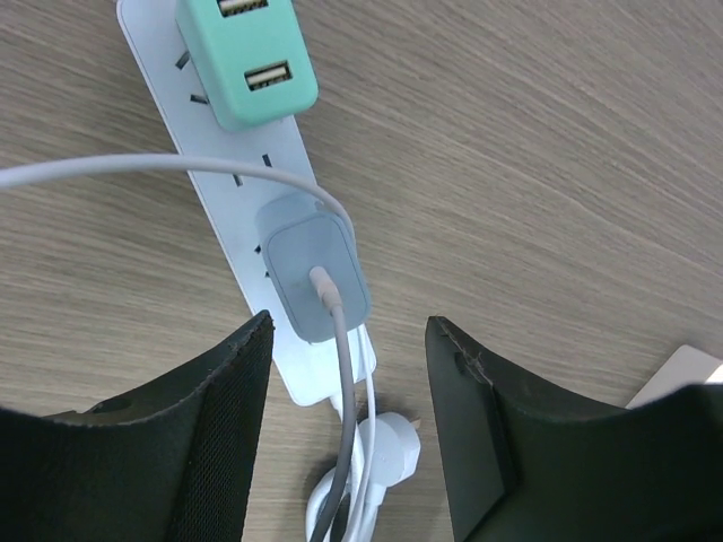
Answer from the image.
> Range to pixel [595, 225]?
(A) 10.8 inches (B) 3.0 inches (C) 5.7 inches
(A)
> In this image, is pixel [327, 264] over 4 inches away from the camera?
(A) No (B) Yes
(B)
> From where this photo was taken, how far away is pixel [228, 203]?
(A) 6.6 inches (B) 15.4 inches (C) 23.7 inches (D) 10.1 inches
(A)
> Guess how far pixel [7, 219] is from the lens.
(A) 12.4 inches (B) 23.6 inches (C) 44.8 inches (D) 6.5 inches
(D)
